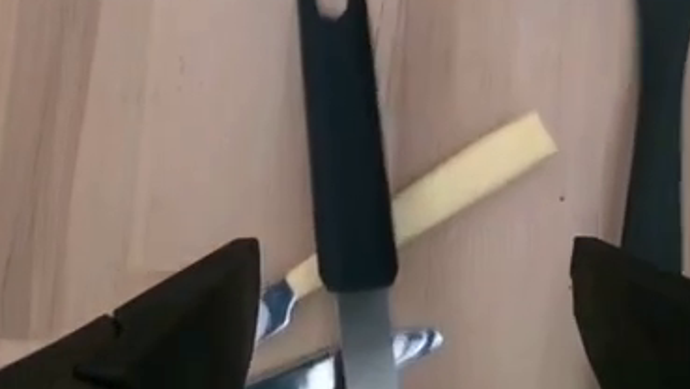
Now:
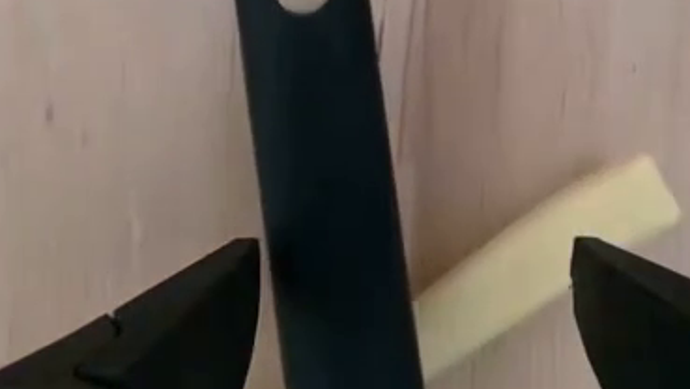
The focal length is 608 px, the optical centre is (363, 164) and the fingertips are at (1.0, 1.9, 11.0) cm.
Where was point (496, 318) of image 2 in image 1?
[443, 208]
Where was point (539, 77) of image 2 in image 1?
[473, 66]
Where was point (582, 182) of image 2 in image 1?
[498, 129]
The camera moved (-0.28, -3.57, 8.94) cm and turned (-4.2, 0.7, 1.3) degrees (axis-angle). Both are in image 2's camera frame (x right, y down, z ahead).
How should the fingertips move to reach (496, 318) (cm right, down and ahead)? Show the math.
Same point in image 1: (443, 208)
Lens distortion: small
With the camera's turn undone = (443, 208) rotated by (4.2, -0.7, -1.3) degrees = (436, 162)
Disparity in y = 162 - 318 = -156 px
Pixels from centre = 162 - 164 = -2 px
Depth = (focal length * move down - pixels from centre * move ahead) / disparity = (608 * (-3.57) - (-2) * 8.94) / (-156) = (-2170.56 - (-17.88)) / (-156) = -2152.68 / (-156) = 13.8 cm
Right of the camera = (x - centre x) * depth / focal length = (496 - 363) * 13.8 / 608 = 3.0 cm
Down from the camera = (y - centre y) * depth / focal length = (318 - 164) * 13.8 / 608 = 3.5 cm
From the fingertips = (right, down, depth) - fingertips = (3.0, 3.5, 13.8) - (1.0, 1.9, 11.0) = (2.0, 1.6, 2.8) cm
Is that point where the fingertips would close? no
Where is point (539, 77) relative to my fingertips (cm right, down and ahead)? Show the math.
Same point in image 1: (473, 66)
Lens distortion: small
With the camera's turn undone = (473, 66) rotated by (4.2, -0.7, -1.3) degrees = (464, 17)
Disparity in x = 464 - 539 = -75 px
Pixels from centre = 464 - 363 = 101 px
Depth = (focal length * move right - pixels from centre * move ahead) / disparity = (608 * (-0.28) - 101 * 8.94) / (-75) = (-170.24 - 902.94) / (-75) = -1073.18 / (-75) = 14.3 cm
Right of the camera = (x - centre x) * depth / focal length = (539 - 363) * 14.3 / 608 = 4.1 cm
Down from the camera = (y - centre y) * depth / focal length = (77 - 164) * 14.3 / 608 = -2.0 cm
From the fingertips = (right, down, depth) - fingertips = (4.1, -2.0, 14.3) - (1.0, 1.9, 11.0) = (3.1, -3.9, 3.3) cm
Is that point where the fingertips would close? no
